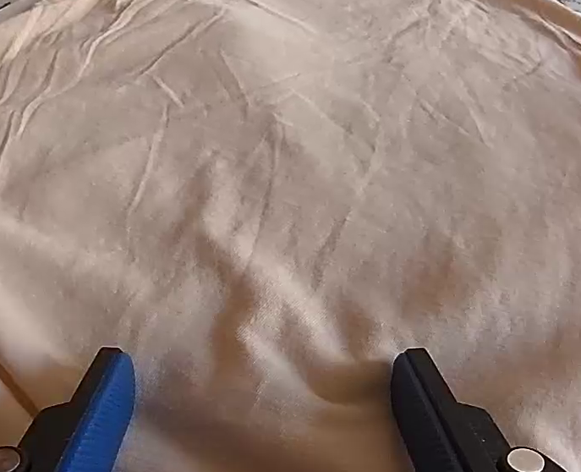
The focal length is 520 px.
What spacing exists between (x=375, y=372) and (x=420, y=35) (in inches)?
7.46

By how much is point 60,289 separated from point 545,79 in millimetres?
226

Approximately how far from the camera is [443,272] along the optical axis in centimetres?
15.2

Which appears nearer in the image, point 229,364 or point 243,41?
point 229,364

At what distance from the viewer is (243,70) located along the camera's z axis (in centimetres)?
22.9

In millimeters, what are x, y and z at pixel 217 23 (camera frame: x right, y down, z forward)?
(-38, -113, 261)

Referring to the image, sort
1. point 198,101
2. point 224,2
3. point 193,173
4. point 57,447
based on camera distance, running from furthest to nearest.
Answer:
point 224,2 → point 198,101 → point 193,173 → point 57,447

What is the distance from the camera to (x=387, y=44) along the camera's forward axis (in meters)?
0.25

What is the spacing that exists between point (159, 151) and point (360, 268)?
90mm

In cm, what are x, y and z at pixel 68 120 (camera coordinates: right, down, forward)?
(-9.7, -5.1, 21.2)

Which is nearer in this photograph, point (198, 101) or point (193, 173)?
point (193, 173)

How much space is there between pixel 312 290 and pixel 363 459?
5.2cm

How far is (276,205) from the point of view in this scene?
17.2 centimetres

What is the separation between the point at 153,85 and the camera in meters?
0.23

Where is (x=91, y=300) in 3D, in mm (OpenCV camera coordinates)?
(-59, 20, 149)

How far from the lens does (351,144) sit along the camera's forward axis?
19.3 cm

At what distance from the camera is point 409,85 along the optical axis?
0.723ft

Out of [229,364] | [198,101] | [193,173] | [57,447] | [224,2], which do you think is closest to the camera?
[57,447]

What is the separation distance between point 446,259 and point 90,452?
11.4 cm

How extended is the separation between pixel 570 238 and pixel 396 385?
0.09 meters

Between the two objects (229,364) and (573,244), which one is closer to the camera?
(229,364)

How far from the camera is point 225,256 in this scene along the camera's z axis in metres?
0.16

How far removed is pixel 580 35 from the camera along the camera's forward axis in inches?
10.03
